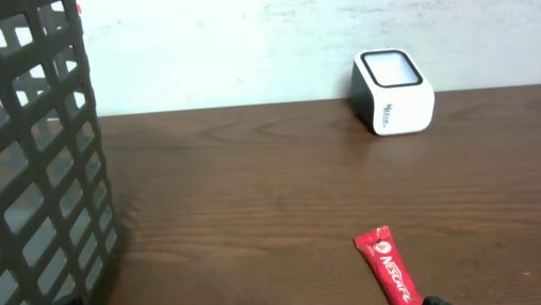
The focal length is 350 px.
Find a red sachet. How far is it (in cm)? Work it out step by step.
Location: (375, 243)
Edges: (387, 295), (412, 282)
Apparent size = √((412 - 387)² + (295 - 282)²) = 28 px
Real size ≈ 2.3 cm
Depth = focal length · real size / apparent size = 350 · 2.3 / 28 = 28.7 cm
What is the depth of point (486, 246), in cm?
32.3
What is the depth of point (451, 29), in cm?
55.0
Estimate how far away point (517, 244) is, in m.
0.324
